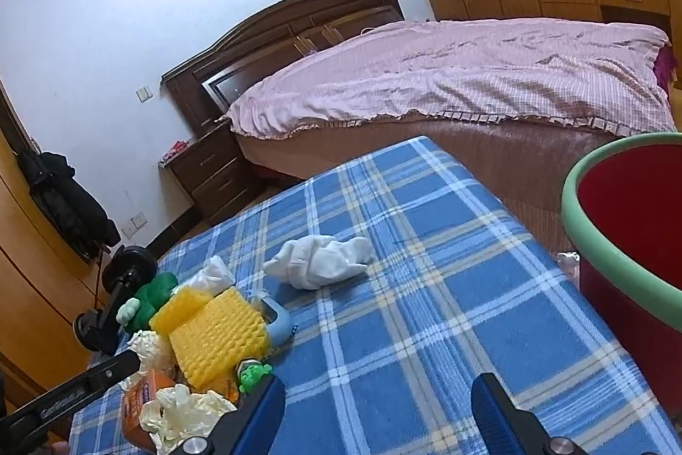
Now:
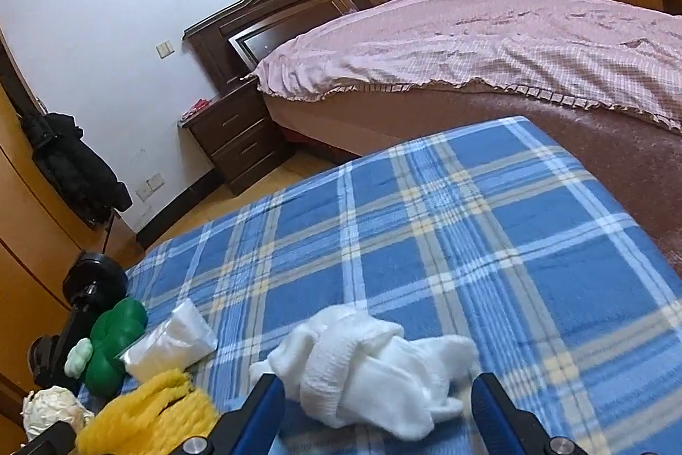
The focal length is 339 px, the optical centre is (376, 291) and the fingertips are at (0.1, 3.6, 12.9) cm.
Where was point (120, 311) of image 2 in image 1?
[159, 279]
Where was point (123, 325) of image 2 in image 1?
[164, 285]
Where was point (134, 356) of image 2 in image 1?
[181, 290]
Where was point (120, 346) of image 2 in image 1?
[164, 296]
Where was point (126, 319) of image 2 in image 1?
[165, 282]
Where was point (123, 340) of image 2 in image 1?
[165, 292]
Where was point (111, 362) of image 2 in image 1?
[157, 308]
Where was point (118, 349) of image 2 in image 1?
[163, 298]
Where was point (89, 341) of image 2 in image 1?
[136, 299]
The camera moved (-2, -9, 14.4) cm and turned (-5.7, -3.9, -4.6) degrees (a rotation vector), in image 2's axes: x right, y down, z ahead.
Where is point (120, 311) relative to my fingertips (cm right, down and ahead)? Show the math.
Same point in image 1: (159, 279)
Lens distortion: too large to triangulate
Estimated depth: about 23.2 cm
Right of the camera: about -22.2 cm
Down from the camera: about 1.7 cm
From the fingertips = (right, down, depth) - fingertips = (-22.2, 1.7, 23.2) - (0.1, 3.6, 12.9) = (-22.3, -1.9, 10.3) cm
Is that point where the fingertips would close? no
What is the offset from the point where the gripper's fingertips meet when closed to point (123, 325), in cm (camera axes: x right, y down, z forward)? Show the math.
Same point in image 1: (164, 285)
Lens distortion: too large to triangulate
Estimated depth: about 22.0 cm
Right of the camera: about -20.8 cm
Down from the camera: about 2.8 cm
From the fingertips = (right, down, depth) - fingertips = (-20.8, 2.8, 22.0) - (0.1, 3.6, 12.9) = (-20.9, -0.8, 9.1) cm
Is that point where the fingertips would close? no
